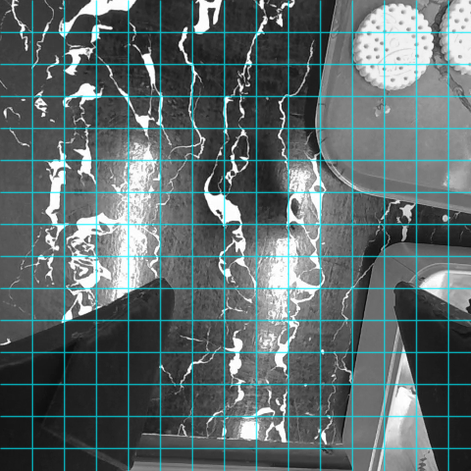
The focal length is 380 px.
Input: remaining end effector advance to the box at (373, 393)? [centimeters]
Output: It's 0.5 centimetres.
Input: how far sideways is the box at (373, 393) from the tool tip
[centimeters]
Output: Looks like 5.7 centimetres to the right.
